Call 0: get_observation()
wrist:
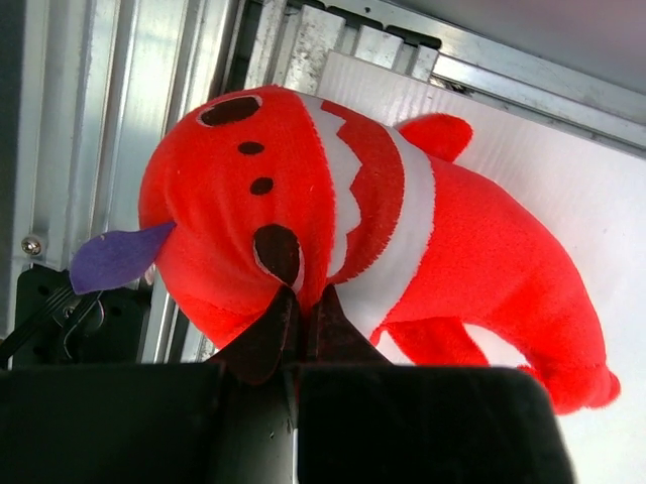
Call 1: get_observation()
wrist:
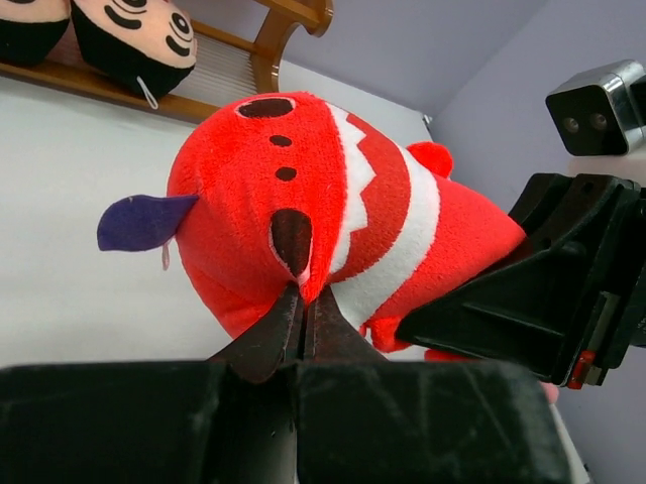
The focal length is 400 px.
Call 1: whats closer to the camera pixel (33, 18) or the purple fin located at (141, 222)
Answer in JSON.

{"value": "purple fin located at (141, 222)"}

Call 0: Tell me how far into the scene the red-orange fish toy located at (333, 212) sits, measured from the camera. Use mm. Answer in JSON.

{"value_mm": 123}

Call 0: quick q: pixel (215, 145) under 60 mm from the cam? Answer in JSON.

{"value": false}

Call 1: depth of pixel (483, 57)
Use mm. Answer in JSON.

{"value_mm": 767}

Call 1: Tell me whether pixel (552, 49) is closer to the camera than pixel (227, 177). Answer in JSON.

{"value": false}

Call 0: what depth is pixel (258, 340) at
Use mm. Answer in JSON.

{"value_mm": 90}

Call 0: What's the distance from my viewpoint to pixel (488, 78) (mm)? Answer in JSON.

{"value_mm": 197}

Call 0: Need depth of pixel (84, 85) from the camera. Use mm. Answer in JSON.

{"value_mm": 188}

